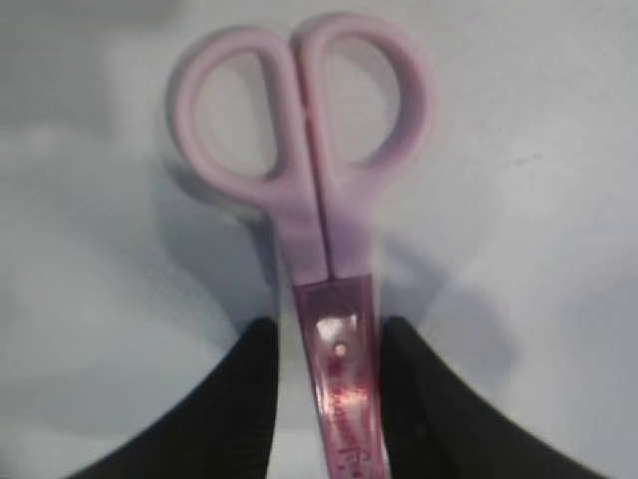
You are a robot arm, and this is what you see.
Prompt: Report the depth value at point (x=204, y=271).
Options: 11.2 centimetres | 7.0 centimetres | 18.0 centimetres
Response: 11.2 centimetres

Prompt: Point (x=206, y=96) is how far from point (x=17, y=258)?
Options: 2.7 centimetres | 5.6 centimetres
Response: 5.6 centimetres

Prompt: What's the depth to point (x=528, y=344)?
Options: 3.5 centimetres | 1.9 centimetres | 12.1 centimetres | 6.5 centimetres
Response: 12.1 centimetres

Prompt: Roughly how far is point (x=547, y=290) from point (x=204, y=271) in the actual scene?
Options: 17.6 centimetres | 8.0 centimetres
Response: 8.0 centimetres

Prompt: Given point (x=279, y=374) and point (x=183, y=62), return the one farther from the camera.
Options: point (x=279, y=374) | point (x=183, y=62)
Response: point (x=279, y=374)

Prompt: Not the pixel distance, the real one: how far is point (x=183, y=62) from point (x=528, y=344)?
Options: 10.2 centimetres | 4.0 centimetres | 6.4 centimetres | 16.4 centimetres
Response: 10.2 centimetres

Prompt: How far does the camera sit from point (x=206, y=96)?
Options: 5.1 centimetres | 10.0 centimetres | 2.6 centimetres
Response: 10.0 centimetres

